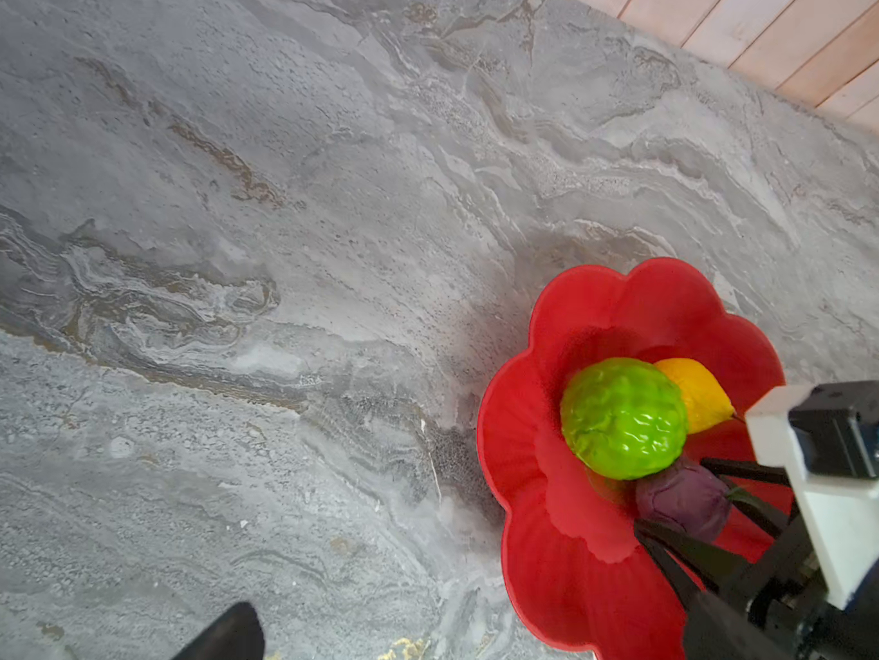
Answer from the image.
**What 3D move in camera directions (left/right, up/down, forward/back) takes the small yellow fruit near x=705, y=399 to the position of the bumpy lime-green ball near x=623, y=409?**
left 0.067 m, down 0.004 m, back 0.036 m

**Is the gripper opening of 0.093 m too narrow to fit around the bumpy lime-green ball?**
no

**Direction in the image for moving the small yellow fruit near x=705, y=399 to the red flower-shaped fruit bowl near x=594, y=597? Answer up or down.**
down

